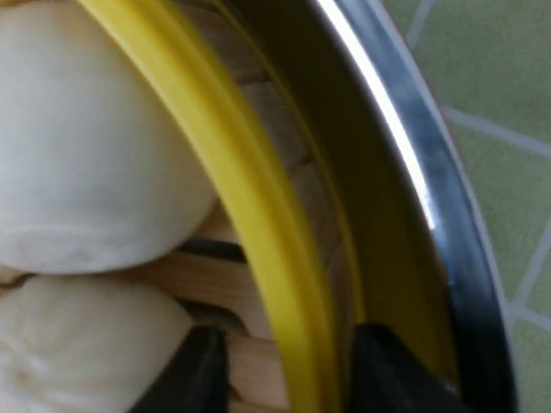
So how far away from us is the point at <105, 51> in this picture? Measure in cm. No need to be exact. About 10 cm.
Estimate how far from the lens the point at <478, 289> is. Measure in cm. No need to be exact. About 11 cm.
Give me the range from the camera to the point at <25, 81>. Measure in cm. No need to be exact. About 10 cm.
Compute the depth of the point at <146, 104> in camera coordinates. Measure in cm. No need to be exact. About 10 cm.
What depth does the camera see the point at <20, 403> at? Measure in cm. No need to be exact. About 11 cm.
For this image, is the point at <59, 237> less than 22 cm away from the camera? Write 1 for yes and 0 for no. 1
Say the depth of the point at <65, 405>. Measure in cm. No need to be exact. About 10 cm.
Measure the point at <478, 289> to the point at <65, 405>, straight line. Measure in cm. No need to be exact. About 6 cm.
